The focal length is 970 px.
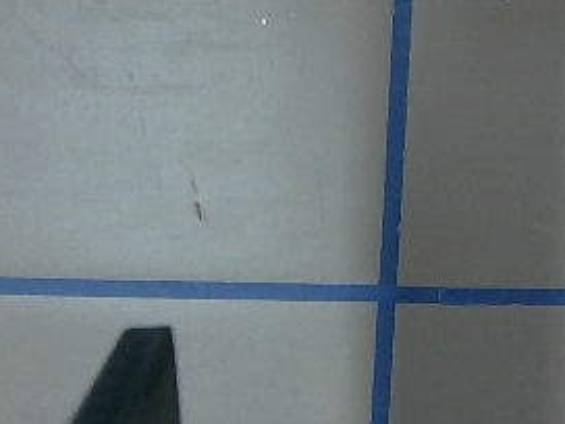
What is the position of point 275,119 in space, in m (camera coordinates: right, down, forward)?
(-0.004, -0.048, 0.511)

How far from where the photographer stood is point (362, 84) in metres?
0.502

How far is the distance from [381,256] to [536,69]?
131 millimetres

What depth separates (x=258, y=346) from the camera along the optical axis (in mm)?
552

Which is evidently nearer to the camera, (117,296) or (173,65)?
(173,65)

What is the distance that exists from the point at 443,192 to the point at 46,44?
21.9cm

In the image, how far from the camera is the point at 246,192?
524mm

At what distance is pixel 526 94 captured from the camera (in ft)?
1.636

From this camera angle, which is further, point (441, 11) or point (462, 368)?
point (462, 368)

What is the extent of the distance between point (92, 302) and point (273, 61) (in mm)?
165

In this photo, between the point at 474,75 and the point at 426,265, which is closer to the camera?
the point at 474,75

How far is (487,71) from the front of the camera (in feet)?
1.628

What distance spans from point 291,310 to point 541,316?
0.138 meters

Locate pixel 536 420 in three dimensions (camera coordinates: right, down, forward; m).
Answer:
(0.145, 0.119, 0.558)

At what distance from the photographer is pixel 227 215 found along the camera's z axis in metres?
0.529

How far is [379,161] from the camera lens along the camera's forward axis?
0.515 m

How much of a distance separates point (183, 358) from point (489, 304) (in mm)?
171

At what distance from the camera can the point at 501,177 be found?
51.4cm

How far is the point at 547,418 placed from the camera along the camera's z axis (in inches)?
21.92

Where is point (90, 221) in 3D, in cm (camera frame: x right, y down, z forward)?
(-10.1, 0.4, 53.4)

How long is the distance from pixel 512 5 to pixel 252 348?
9.22 inches
